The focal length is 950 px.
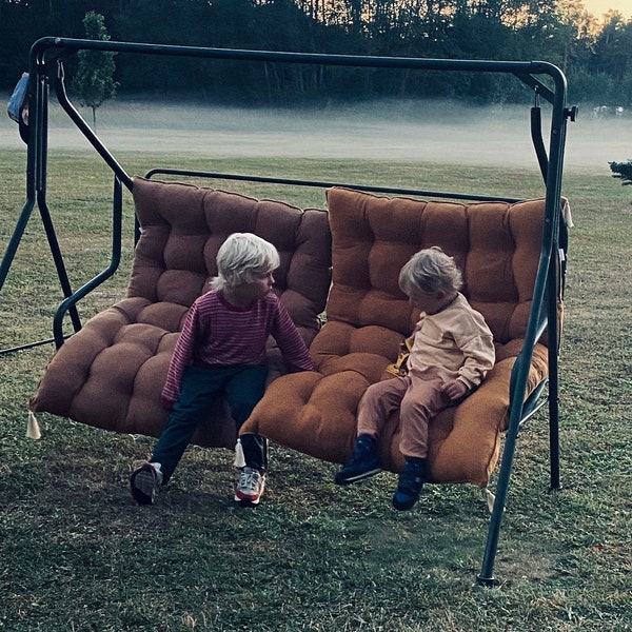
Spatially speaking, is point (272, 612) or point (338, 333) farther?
point (338, 333)

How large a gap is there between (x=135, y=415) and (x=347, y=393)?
0.82m

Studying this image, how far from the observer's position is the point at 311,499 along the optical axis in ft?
12.0

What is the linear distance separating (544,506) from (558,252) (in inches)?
38.2

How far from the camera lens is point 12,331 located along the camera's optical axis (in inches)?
233

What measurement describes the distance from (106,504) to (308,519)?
0.77 metres

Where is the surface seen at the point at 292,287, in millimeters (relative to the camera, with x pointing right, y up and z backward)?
(-102, 125, -4086)

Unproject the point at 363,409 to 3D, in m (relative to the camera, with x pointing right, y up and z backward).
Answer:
(0.17, -0.32, -3.27)

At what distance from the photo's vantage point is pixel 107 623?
2768 millimetres

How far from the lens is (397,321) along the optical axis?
13.0ft

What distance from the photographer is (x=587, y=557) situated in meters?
3.21

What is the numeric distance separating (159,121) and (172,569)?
36.0 metres

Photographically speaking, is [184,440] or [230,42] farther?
[230,42]

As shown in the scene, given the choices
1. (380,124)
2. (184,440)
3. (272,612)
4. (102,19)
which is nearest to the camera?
(272,612)

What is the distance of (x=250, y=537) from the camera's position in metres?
3.32

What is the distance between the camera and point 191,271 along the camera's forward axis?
168 inches

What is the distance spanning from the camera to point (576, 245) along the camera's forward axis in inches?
400

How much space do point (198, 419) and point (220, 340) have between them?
32cm

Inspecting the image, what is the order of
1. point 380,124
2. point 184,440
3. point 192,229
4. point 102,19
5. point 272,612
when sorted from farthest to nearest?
point 380,124 > point 102,19 > point 192,229 > point 184,440 > point 272,612

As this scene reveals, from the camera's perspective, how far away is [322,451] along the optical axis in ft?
10.6

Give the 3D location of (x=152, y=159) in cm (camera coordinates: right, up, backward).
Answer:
(-397, 379, -2291)

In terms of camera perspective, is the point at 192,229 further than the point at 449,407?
Yes

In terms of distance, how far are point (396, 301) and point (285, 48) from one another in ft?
117
